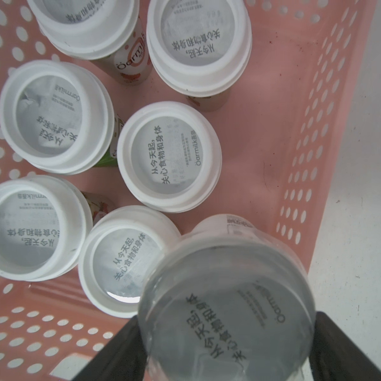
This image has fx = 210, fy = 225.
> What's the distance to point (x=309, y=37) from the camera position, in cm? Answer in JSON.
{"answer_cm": 20.8}
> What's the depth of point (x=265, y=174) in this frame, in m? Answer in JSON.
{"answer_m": 0.213}
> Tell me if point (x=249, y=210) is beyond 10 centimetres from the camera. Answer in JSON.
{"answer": true}
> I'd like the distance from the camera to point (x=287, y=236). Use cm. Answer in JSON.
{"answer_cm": 16.9}
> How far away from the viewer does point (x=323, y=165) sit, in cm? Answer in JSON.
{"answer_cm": 14.1}
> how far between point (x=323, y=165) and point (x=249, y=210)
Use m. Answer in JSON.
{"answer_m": 0.087}
